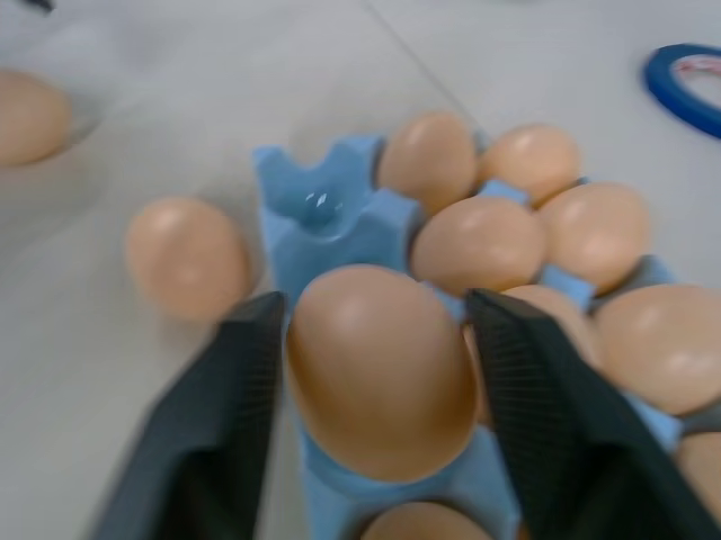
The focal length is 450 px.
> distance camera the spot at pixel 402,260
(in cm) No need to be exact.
I'd say 17 cm.
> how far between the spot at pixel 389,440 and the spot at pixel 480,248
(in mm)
I'd say 87 mm.
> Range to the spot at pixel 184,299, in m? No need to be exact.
Estimated at 0.16 m.
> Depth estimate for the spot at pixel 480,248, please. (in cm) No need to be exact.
The spot at pixel 480,248 sits about 16 cm away.
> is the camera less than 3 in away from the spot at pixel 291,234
no
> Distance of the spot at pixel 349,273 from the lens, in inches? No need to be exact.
4 in or so.
